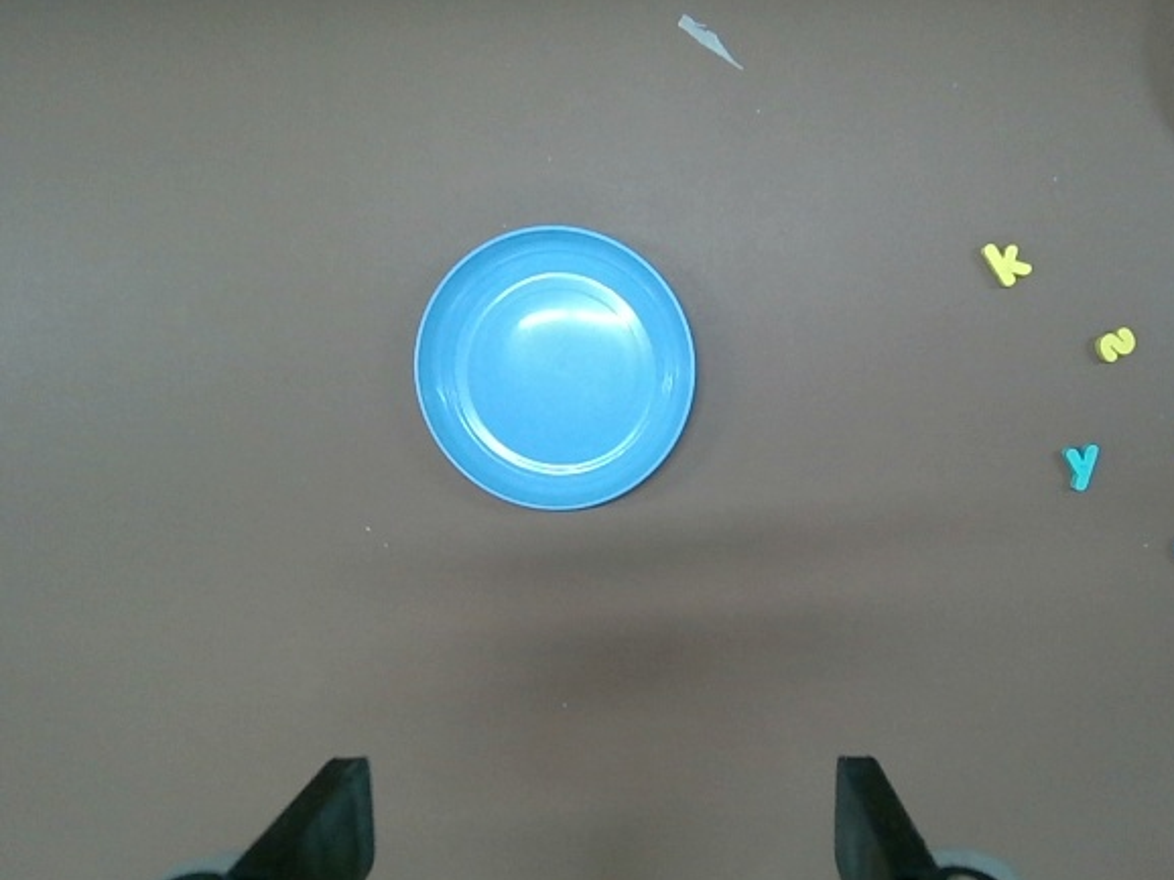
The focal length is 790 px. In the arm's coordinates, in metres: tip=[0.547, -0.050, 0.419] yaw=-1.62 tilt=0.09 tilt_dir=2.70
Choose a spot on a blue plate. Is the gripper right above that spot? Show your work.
Blue plate: at (553, 344)
Going straight down, the gripper lands at: (662, 462)
Offset right in the picture ≈ -0.076 m
Offset up in the picture ≈ 0.087 m
Picture right, in the arm's axes = (cos(yaw), sin(yaw)) = (cos(-1.62), sin(-1.62)) = (-0.049, -0.999)
Picture up, in the arm's axes = (-sin(yaw), cos(yaw)) = (0.999, -0.049)
Move = offset right · picture right + offset up · picture up = -0.076 · (-0.049, -0.999) + 0.087 · (0.999, -0.049) = (0.091, 0.072) m
New position = tip + move = (0.547, -0.050) + (0.091, 0.072) = (0.638, 0.022) m
Length of the move = √(0.091² + 0.072²) = 0.116 m
Lined up (within 0.02 m)? 0.116 ≥ 0.02, so no
